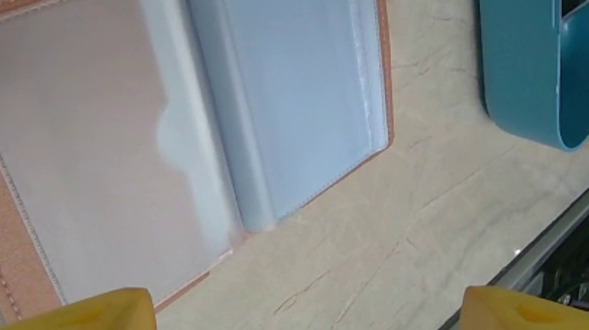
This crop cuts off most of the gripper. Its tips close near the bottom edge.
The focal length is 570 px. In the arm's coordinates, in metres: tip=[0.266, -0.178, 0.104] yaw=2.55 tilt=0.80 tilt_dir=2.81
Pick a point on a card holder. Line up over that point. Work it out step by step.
Card holder: at (160, 132)
Going straight down, the gripper lands at: (85, 180)
Gap right in the image ≈ 0.023 m
Gap up in the image ≈ 0.008 m
Image right, in the arm's axes = (cos(yaw), sin(yaw)) = (cos(2.55), sin(2.55)) = (-0.830, 0.558)
Image up, in the arm's axes = (-sin(yaw), cos(yaw)) = (-0.558, -0.830)
Move = gap right × image right + gap up × image up = 0.023 × (-0.830, 0.558) + 0.008 × (-0.558, -0.830) = (-0.024, 0.006) m
New position = tip + move = (0.266, -0.178) + (-0.024, 0.006) = (0.242, -0.172) m
Distance to move = √((-0.024)² + 0.006²) = 0.025 m
Lined up to begin with (within 0.02 m)? 0.025 ≥ 0.02, so no
